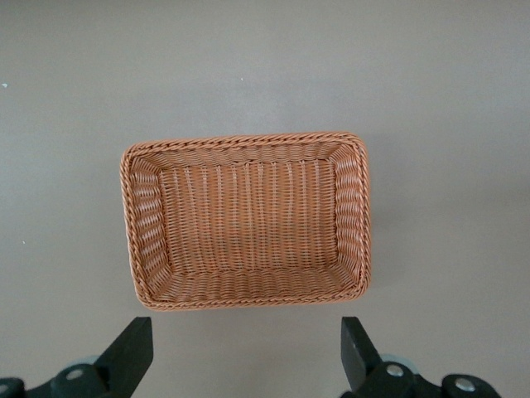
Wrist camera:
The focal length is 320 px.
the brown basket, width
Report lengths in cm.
24.0cm.
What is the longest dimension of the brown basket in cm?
33.8cm.
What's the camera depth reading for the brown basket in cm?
50.9cm.
